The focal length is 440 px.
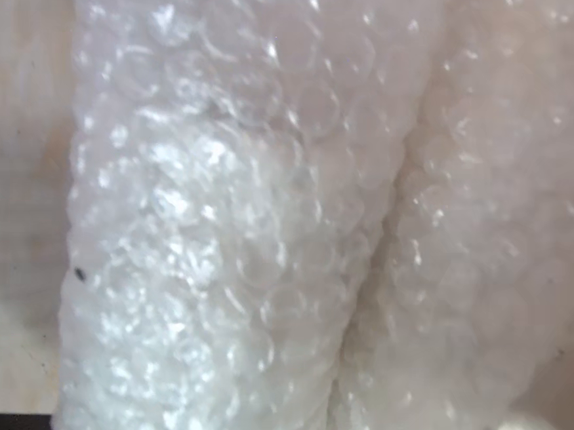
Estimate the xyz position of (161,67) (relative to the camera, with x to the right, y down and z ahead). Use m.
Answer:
(-0.023, -0.026, 0.094)

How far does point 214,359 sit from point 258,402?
1.5 cm

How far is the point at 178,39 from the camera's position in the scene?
0.301ft

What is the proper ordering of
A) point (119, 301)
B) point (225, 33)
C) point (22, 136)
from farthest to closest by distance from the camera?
point (22, 136), point (119, 301), point (225, 33)

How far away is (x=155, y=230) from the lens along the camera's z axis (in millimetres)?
103

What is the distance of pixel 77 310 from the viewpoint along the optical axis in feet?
0.383

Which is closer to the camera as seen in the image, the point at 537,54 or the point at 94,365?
the point at 537,54

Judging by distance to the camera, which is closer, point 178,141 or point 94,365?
point 178,141

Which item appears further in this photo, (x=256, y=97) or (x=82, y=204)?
(x=82, y=204)

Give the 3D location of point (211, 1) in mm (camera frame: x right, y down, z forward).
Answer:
(-13, -37, 89)

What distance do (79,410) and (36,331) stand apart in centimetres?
23.7

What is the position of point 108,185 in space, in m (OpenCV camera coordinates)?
(-0.036, -0.006, 0.105)

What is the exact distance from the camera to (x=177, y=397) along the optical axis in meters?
0.111

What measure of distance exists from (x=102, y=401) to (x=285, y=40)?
0.091 m

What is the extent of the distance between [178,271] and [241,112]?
0.117 ft

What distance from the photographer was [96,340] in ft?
0.378

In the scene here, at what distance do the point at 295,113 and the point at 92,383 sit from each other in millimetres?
79

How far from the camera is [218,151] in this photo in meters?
0.095

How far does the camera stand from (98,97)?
10.1 centimetres

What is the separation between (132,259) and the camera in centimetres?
10.7

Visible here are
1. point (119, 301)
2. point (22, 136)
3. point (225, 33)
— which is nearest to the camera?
point (225, 33)

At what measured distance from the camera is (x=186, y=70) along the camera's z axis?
0.093 metres
